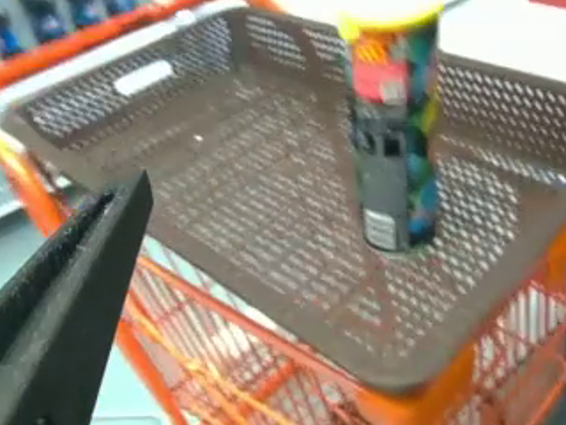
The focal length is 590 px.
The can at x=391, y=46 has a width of 5.7 cm.
